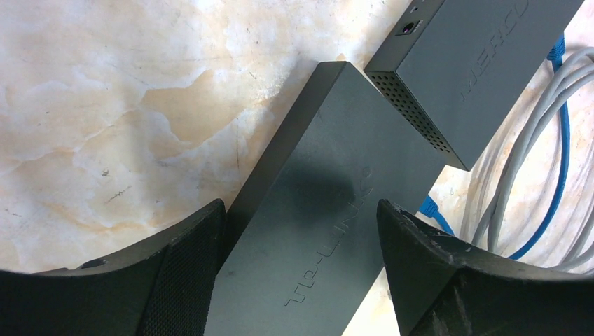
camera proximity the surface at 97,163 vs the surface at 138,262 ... surface at 138,262
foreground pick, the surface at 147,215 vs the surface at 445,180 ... surface at 147,215
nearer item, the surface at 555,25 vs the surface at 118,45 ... surface at 118,45
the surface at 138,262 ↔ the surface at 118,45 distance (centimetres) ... 8.8
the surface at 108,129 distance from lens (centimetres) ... 12.1
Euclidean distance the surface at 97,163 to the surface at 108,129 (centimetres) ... 1.5
